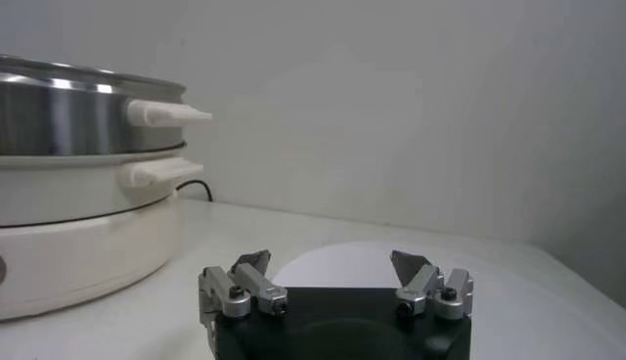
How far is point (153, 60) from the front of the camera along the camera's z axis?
2.161 feet

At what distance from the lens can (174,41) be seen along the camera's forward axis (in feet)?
2.111

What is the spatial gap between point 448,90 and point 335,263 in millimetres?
379

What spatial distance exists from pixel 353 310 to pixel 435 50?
1.784ft

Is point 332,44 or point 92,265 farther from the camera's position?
point 332,44

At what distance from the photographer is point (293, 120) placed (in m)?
0.628

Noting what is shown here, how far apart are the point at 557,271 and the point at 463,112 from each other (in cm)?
29.9

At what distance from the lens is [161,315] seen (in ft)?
1.016

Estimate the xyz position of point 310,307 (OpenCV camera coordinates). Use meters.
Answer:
(-0.003, 0.059, 0.149)

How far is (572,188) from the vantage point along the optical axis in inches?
22.60

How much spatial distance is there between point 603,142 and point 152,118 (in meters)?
0.701

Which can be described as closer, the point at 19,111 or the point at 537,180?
the point at 19,111

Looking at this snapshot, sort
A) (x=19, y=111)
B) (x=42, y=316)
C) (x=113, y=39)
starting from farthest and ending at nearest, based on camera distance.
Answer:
(x=113, y=39) → (x=42, y=316) → (x=19, y=111)

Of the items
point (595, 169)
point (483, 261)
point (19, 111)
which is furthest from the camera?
point (595, 169)

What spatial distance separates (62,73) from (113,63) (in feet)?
1.662

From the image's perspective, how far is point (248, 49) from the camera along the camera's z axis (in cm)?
61.9

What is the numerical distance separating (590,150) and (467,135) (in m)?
0.209

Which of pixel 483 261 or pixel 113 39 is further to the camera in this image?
pixel 113 39

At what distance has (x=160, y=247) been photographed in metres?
0.372

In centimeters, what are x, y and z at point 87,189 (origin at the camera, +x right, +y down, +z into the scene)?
(-20.5, 0.7, 28.4)

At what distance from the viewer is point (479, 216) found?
60.9 centimetres

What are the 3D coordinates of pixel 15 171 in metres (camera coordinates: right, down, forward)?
(-0.236, -0.008, 0.249)

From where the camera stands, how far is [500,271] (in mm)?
472
